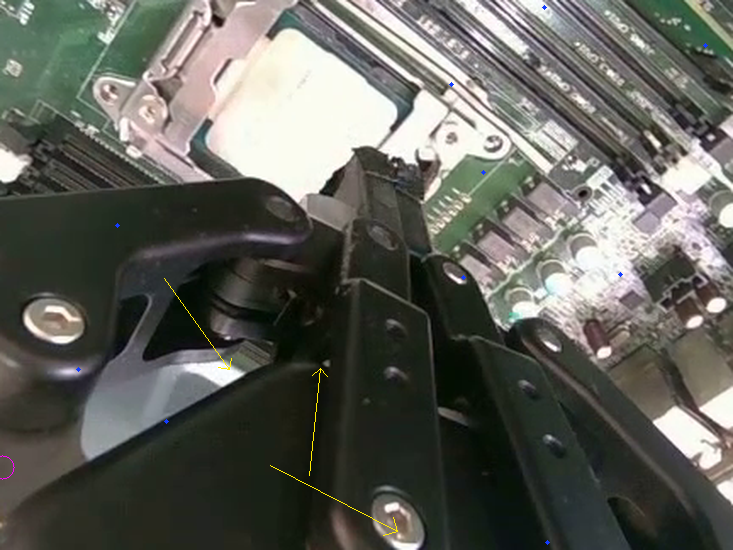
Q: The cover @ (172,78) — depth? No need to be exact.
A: About 7 in.
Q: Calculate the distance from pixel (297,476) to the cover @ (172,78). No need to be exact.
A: About 5 in.
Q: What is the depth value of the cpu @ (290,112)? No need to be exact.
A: About 7 in.
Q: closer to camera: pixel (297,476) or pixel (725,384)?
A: Pixel (297,476).
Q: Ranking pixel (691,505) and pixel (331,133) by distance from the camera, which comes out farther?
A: Pixel (331,133).
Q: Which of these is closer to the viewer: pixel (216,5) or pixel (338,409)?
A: Pixel (338,409).
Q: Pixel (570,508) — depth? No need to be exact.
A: About 3 in.
